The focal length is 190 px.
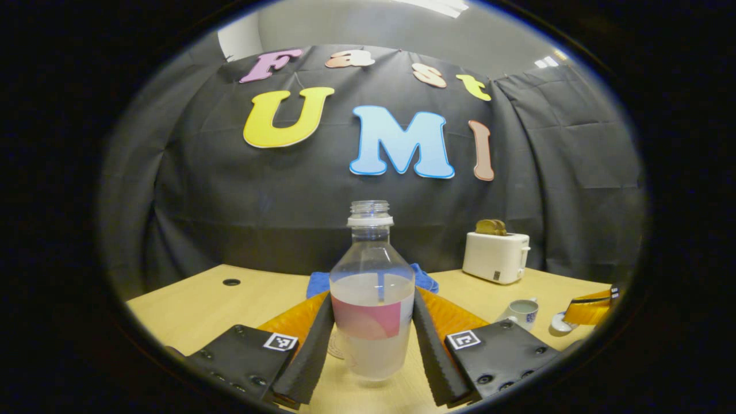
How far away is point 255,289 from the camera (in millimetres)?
412

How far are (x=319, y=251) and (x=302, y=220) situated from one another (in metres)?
0.12

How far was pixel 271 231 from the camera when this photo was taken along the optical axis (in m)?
0.53

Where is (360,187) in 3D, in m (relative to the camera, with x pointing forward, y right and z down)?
(0.569, -0.024, -0.080)

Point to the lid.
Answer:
(560, 324)

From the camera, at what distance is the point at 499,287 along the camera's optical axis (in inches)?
16.17

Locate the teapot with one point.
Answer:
(523, 313)

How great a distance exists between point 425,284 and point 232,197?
0.68 meters

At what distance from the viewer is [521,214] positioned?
70.7 cm

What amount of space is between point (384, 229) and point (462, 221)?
2.017 feet

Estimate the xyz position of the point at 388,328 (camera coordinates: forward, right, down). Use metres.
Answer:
(0.099, 0.014, 0.090)

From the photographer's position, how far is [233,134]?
0.48m

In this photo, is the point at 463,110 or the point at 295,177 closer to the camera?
the point at 295,177

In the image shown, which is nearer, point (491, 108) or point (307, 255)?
point (307, 255)

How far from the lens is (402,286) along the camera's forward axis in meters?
0.11

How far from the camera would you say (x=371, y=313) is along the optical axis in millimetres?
97

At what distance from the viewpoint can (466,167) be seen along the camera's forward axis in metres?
0.64

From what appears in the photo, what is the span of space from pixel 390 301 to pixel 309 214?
19.18 inches
